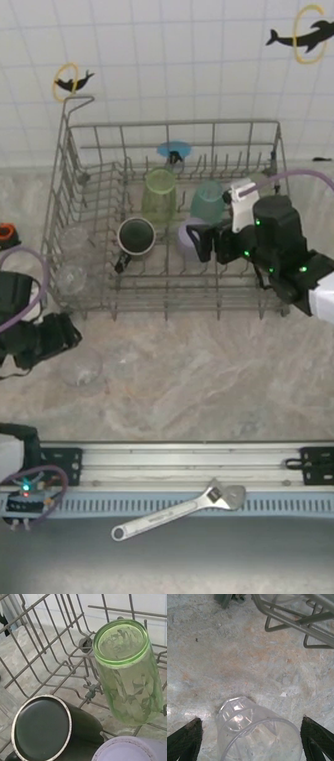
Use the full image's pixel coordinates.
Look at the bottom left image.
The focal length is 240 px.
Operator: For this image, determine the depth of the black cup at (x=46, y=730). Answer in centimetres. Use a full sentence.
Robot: From the viewpoint of this photo, the black cup at (x=46, y=730) is 26.8cm away.
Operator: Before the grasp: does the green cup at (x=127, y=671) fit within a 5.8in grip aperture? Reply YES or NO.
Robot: YES
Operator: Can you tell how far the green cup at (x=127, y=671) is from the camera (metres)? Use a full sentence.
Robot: Looking through the camera, the green cup at (x=127, y=671) is about 0.247m away.
